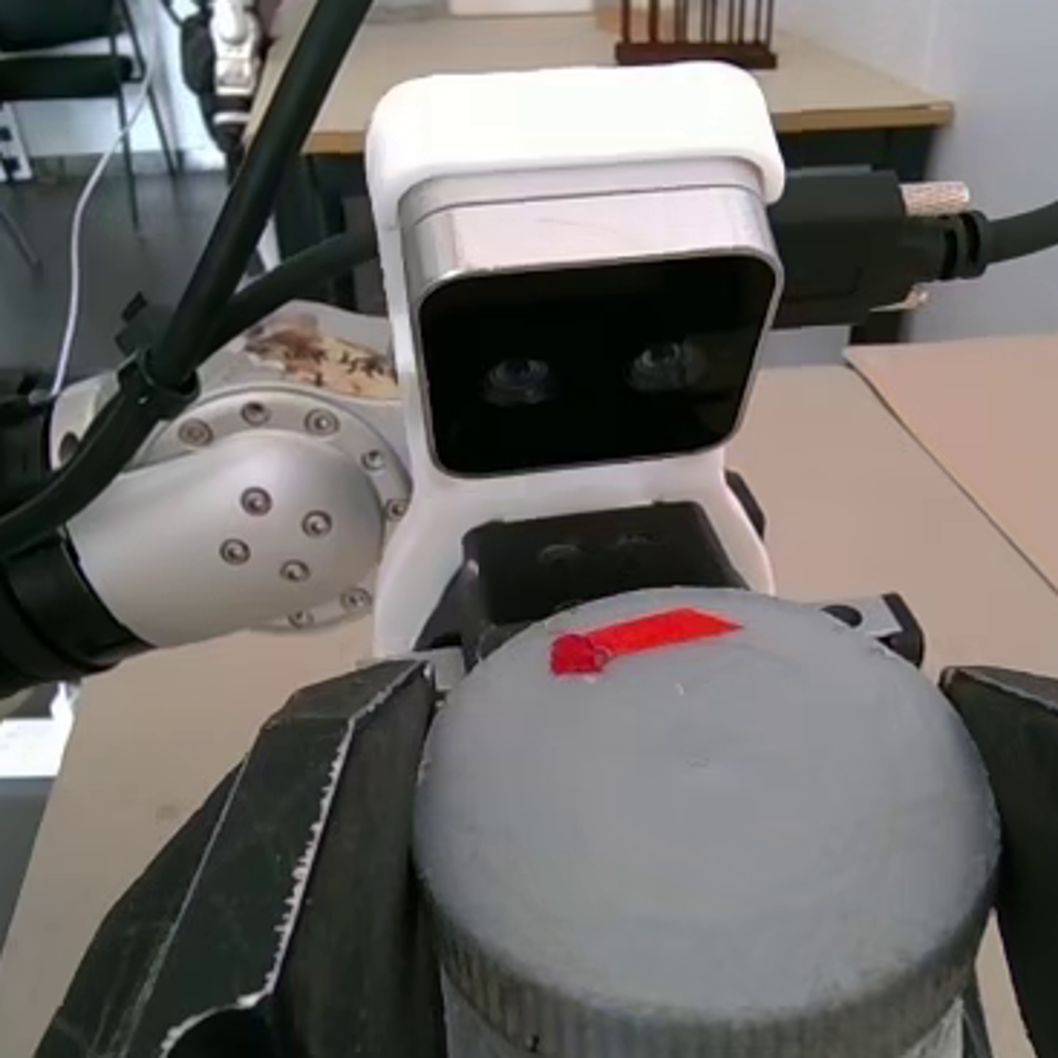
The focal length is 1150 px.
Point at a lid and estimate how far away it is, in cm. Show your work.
Location: (701, 802)
Edge pixels: (416, 846), (996, 846)
Size in the image = 996 - 416 = 580 px
True size ≈ 4.3 cm
Depth = focal length · true size / size in the image = 1150 · 4.3 / 580 = 8.5 cm
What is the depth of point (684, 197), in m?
0.127
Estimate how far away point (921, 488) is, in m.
0.565
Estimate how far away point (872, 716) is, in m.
0.094
